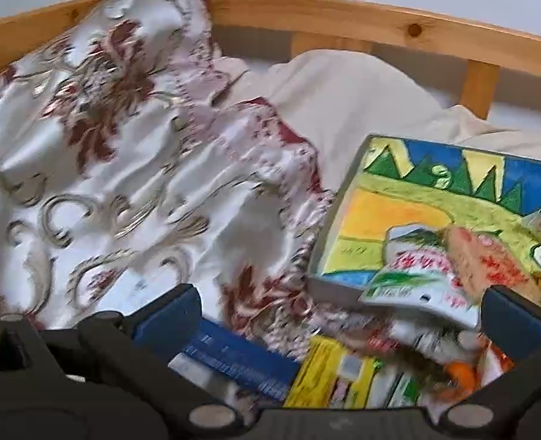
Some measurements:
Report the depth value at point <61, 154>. 35.5 cm
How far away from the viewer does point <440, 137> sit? 53.8 cm
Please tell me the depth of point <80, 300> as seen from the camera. 33.5 cm
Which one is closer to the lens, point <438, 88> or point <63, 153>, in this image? point <63, 153>
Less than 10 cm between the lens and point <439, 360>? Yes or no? no
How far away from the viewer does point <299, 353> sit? 33.4 cm
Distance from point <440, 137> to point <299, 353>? 35.6 cm
